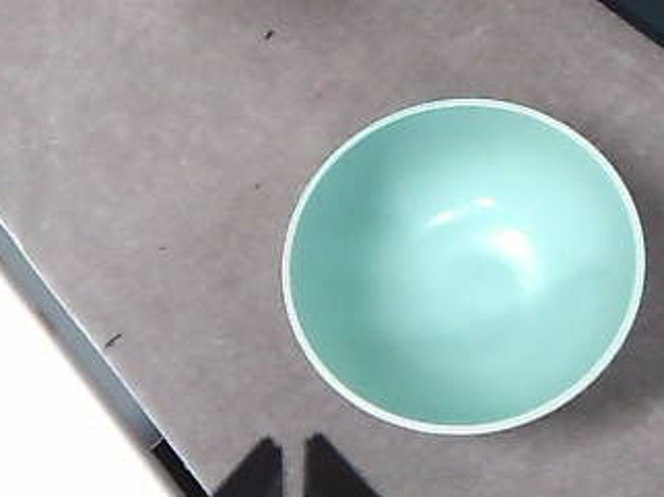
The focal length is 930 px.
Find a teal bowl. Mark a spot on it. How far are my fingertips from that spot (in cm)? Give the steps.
Where the fingertips would meet: pixel (295, 467), depth ≈ 12.3 cm
Teal bowl: pixel (462, 262), depth ≈ 36.8 cm
Ahead = object depth - fingertip depth = 36.8 - 12.3 = 24.5 cm
Right of the fingertips ≈ 6.8 cm
Down from the fingertips ≈ -2.2 cm
Total distance = √(ahead² + right² + down²) = √(24.5² + 6.8² + (-2.2)²) = 25.5 cm
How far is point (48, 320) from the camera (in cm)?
41.8
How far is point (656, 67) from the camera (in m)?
0.376
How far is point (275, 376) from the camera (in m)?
0.377
